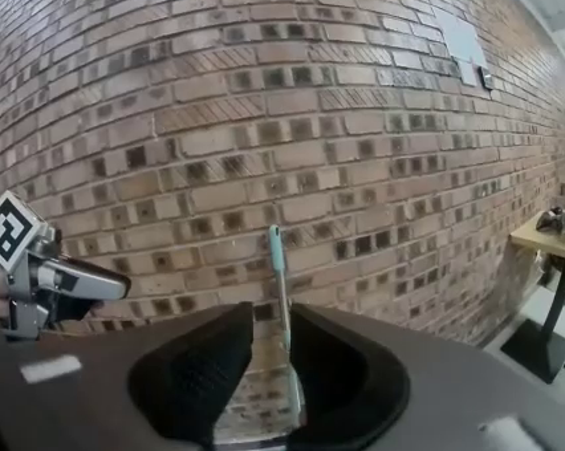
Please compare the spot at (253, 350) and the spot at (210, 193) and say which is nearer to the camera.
Going with the spot at (210, 193).
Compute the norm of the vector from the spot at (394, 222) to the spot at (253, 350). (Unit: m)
~0.528 m
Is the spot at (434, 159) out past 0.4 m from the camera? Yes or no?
Yes
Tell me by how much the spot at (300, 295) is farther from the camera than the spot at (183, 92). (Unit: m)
0.157 m.
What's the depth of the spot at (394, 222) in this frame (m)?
Depth: 0.512 m.
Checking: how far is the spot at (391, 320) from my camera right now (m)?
The camera is 0.597 m from the spot at (391, 320).
